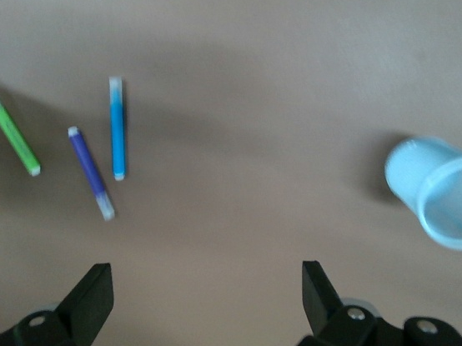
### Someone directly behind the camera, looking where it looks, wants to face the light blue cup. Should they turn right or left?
right

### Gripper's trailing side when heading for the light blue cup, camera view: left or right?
left

